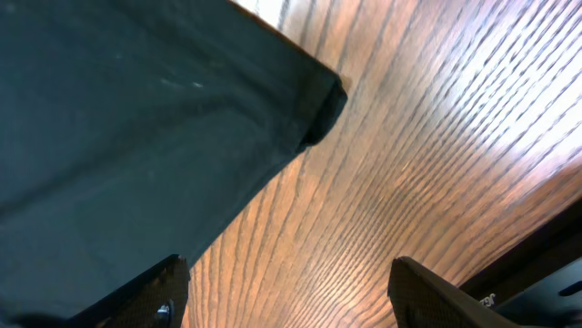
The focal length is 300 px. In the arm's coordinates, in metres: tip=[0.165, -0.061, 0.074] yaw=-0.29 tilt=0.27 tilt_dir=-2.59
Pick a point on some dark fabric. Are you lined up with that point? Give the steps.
Dark fabric: pixel (165, 103)
Spot straight below the gripper: (316, 141)
Gap right in the image ≈ -0.087 m
Gap up in the image ≈ 0.013 m
Image right, in the arm's axes = (cos(yaw), sin(yaw)) = (cos(-0.29), sin(-0.29)) = (0.958, -0.286)
Image up, in the arm's axes = (-sin(yaw), cos(yaw)) = (0.286, 0.958)
Move = gap right · image right + gap up · image up = -0.087 · (0.958, -0.286) + 0.013 · (0.286, 0.958) = (-0.080, 0.037) m
Target = tip + move = (0.165, -0.061) + (-0.080, 0.037) = (0.085, -0.024) m
Length of the move = √((-0.080)² + 0.037²) = 0.088 m
Lined up (within 0.02 m)? 0.088 ≥ 0.02, so no
